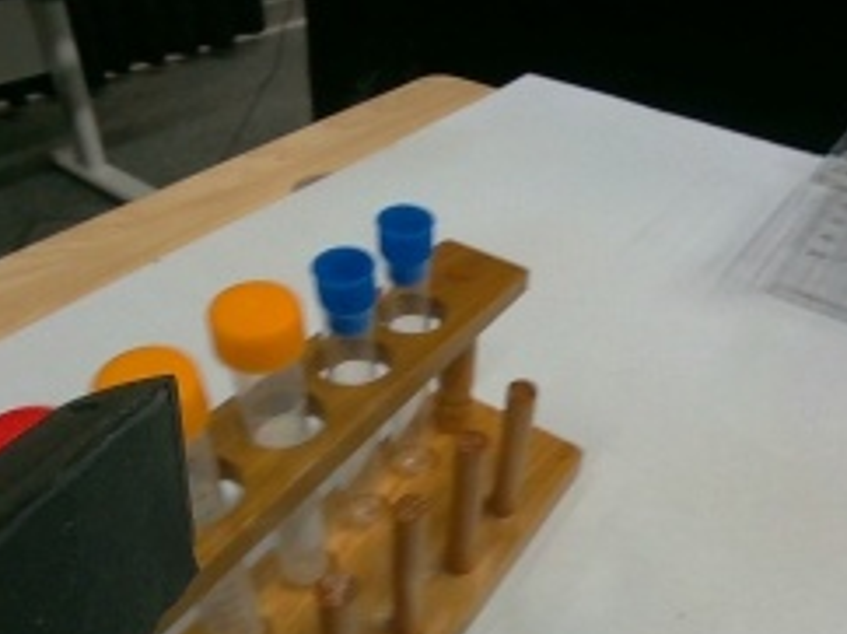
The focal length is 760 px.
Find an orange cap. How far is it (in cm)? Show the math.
Pixel: (253, 309)
Edge pixels: (213, 338), (301, 316)
Span in pixels = √((301 - 213)² + (338 - 316)²) = 91 px
Physical span ≈ 1.9 cm
Depth = focal length × physical span / span in pixels = 760 × 1.9 / 91 = 15.9 cm
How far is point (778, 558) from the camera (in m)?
0.28
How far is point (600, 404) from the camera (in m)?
0.34
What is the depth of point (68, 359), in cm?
34.1
